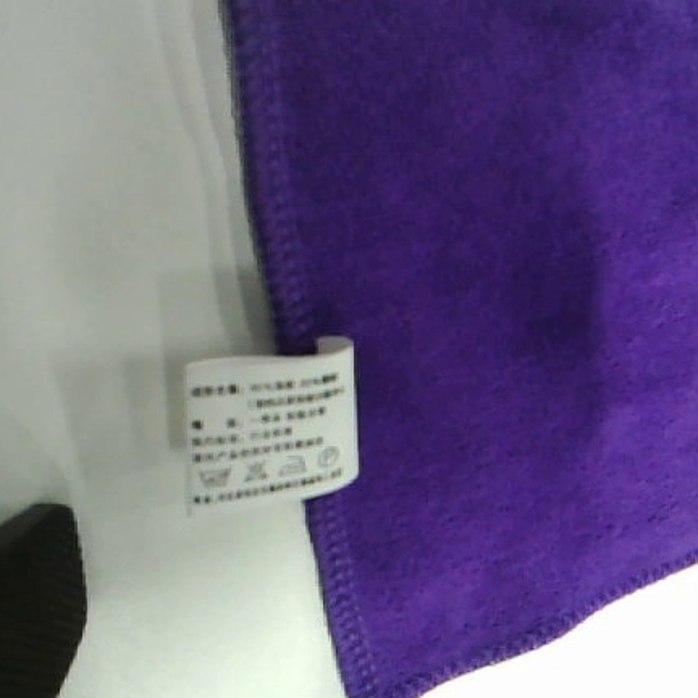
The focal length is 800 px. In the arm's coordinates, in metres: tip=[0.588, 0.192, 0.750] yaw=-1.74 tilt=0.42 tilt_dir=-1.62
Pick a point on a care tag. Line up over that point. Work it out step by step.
Care tag: at (270, 427)
Where the gripper would land: (346, 496)
Gap right in the image ≈ -0.017 m
Gap up in the image ≈ 0.019 m
Image right, in the arm's axes = (cos(yaw), sin(yaw)) = (cos(-1.74), sin(-1.74)) = (-0.168, -0.986)
Image up, in the arm's axes = (-sin(yaw), cos(yaw)) = (0.986, -0.168)
Move = gap right · image right + gap up · image up = -0.017 · (-0.168, -0.986) + 0.019 · (0.986, -0.168) = (0.022, 0.014) m
Goal = tip + move = (0.588, 0.192) + (0.022, 0.014) = (0.610, 0.206) m
Distance to move = √(0.022² + 0.014²) = 0.026 m
Lined up before moving (within 0.02 m)? 0.026 ≥ 0.02, so no
